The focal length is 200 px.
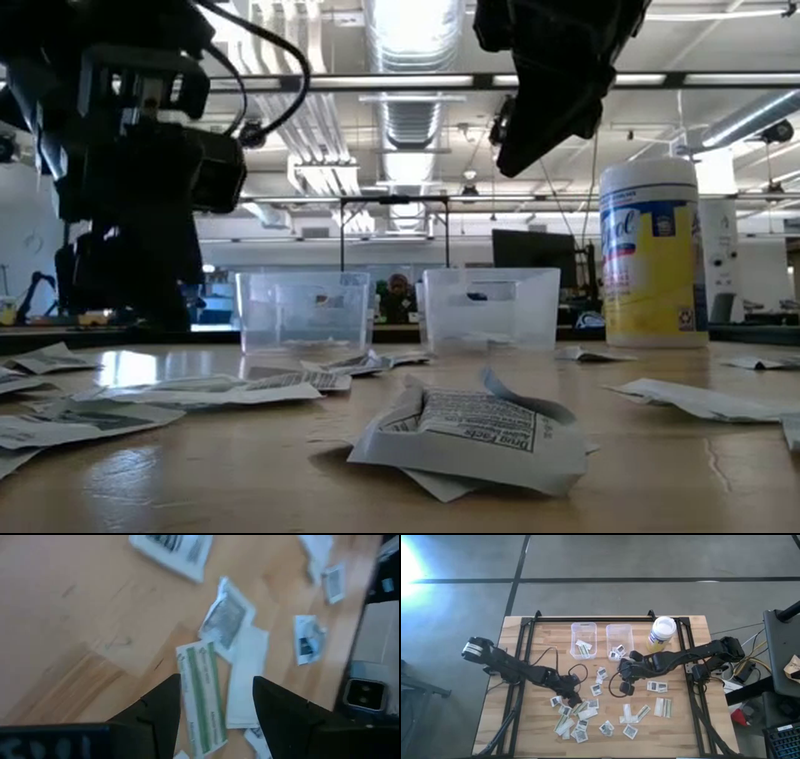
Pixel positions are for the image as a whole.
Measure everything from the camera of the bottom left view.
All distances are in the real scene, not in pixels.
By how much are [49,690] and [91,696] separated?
0.020m

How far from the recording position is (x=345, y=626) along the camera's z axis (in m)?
0.315

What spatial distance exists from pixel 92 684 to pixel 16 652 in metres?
0.036

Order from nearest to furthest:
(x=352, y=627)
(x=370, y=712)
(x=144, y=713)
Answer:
(x=144, y=713), (x=370, y=712), (x=352, y=627)

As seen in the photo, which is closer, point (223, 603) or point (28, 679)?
point (28, 679)

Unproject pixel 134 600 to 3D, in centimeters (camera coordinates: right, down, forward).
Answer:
(-4.0, -3.0, 12.2)

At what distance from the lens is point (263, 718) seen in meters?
0.091

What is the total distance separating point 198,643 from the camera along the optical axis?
0.149 meters

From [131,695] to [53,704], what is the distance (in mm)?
39

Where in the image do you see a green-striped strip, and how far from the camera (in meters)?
[200, 695], 0.151 meters

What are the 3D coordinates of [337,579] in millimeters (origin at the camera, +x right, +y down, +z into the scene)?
(198, -102, 291)

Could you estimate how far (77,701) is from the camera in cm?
10.6

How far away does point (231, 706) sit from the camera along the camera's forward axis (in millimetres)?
169

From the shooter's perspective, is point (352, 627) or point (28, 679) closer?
point (28, 679)

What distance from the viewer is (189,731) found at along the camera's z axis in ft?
0.481

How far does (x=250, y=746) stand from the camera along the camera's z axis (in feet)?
0.612

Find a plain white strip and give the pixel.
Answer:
(245, 678)

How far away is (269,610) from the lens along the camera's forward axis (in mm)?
201

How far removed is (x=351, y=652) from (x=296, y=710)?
0.343m
